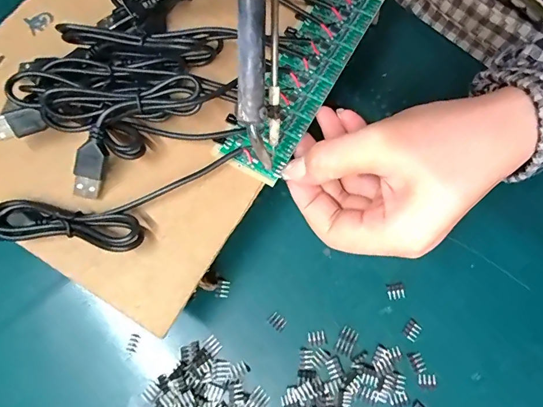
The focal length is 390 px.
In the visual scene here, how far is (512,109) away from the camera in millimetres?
163

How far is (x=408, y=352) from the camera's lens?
216 mm

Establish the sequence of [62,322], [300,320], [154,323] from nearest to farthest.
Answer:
1. [154,323]
2. [300,320]
3. [62,322]

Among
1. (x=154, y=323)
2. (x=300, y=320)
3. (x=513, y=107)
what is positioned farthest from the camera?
(x=300, y=320)

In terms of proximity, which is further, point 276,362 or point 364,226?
point 276,362

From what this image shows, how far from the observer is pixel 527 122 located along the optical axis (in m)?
0.16

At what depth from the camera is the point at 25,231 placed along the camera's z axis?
0.711 ft

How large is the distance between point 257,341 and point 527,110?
0.603 feet

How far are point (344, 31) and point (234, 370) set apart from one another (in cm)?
20.7

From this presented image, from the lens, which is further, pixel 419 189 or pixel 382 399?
pixel 382 399

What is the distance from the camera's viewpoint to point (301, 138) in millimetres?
219

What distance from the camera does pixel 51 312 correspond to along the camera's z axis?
0.26m

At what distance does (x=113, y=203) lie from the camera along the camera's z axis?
22.5cm

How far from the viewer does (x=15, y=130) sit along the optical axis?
0.729ft

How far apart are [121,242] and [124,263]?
0.052 feet

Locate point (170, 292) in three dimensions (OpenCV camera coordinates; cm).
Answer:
(-4.9, 4.4, 20.9)

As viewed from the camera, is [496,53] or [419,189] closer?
[419,189]

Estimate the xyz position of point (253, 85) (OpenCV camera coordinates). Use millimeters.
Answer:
(-8, -55, 180)

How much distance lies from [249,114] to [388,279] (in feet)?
0.41

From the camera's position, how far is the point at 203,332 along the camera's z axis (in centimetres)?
23.6

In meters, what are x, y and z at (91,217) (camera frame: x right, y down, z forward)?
(-0.091, 0.006, 0.215)

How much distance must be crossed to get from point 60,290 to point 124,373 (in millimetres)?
64

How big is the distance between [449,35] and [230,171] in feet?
0.77
